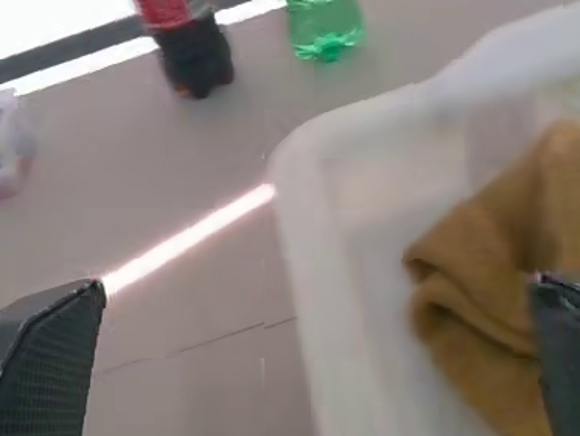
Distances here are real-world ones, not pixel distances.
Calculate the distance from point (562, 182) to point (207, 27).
About 36.0 centimeters
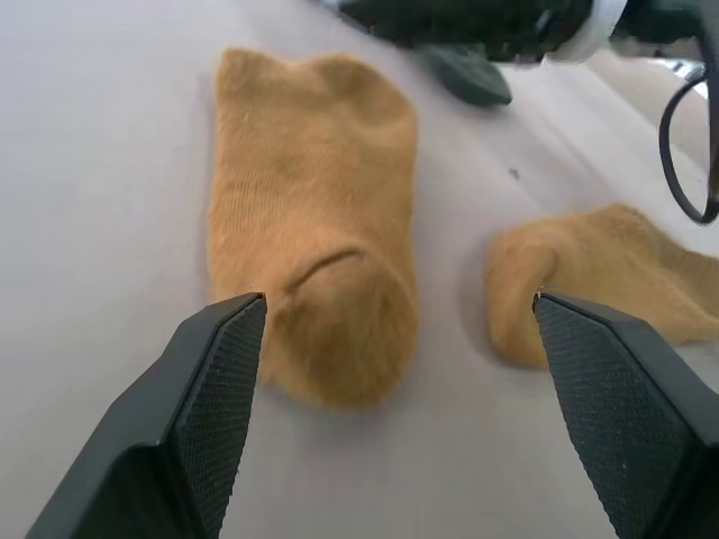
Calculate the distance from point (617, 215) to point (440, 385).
About 15.3 centimeters
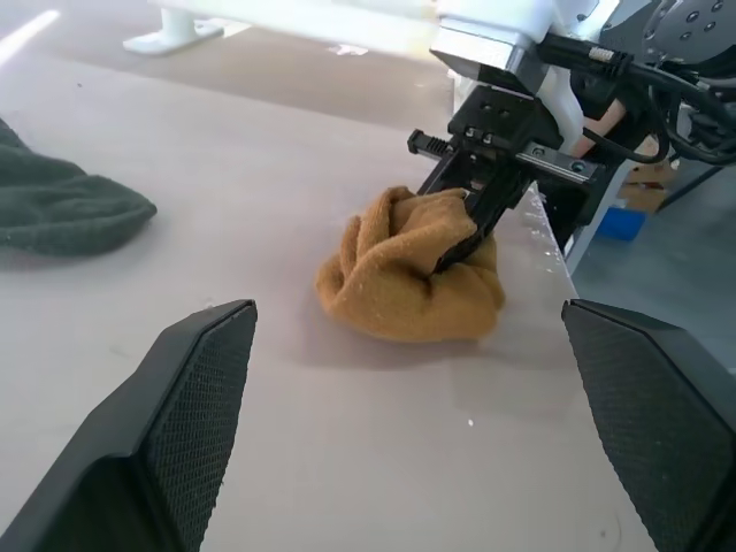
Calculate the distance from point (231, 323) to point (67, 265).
About 16.6 centimeters
